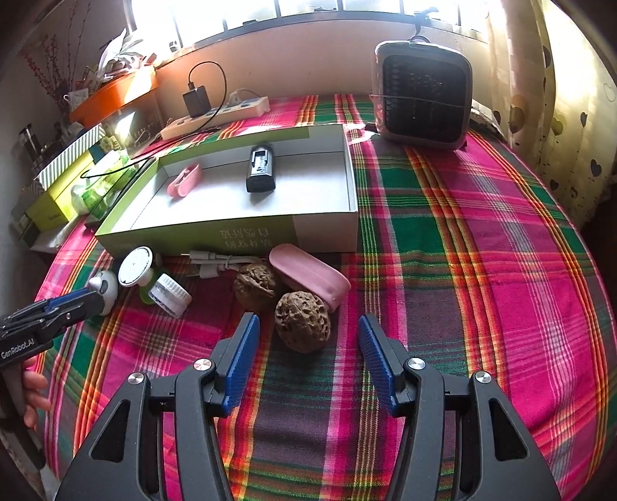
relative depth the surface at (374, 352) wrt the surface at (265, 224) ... -5 centimeters
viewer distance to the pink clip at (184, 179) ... 22 centimeters
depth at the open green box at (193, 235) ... 15 centimeters
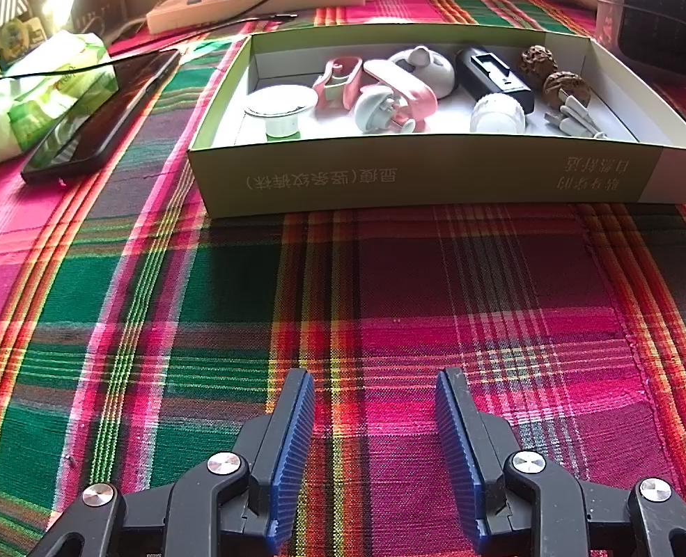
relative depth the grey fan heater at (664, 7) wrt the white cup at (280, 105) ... 4 centimeters
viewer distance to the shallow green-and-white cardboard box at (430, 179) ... 16 centimeters
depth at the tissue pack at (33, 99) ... 24 centimeters
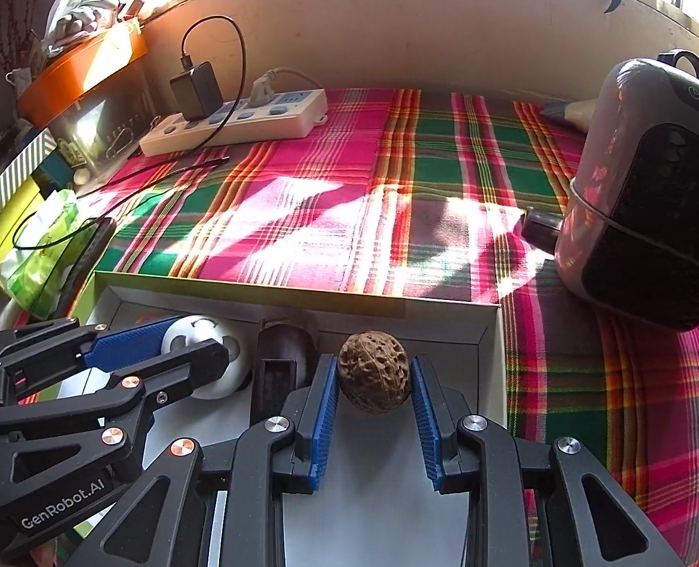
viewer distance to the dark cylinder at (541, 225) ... 17 centimeters
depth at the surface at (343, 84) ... 36 centimeters
